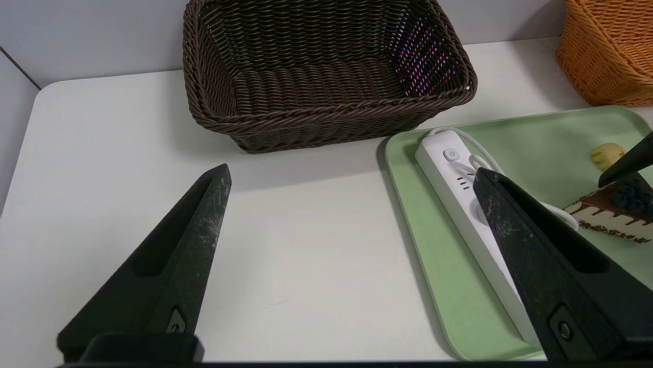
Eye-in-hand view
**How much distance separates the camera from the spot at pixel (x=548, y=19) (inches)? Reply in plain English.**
20.4 inches.

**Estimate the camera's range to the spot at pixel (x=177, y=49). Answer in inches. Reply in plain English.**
About 17.3 inches.

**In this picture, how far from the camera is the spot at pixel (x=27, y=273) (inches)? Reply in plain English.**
Around 12.6 inches.

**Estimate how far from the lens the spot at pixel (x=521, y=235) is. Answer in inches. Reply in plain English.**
Close to 3.7 inches.

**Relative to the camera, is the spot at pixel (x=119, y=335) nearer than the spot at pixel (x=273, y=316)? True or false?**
true

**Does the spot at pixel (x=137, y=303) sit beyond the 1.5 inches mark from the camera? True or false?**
true

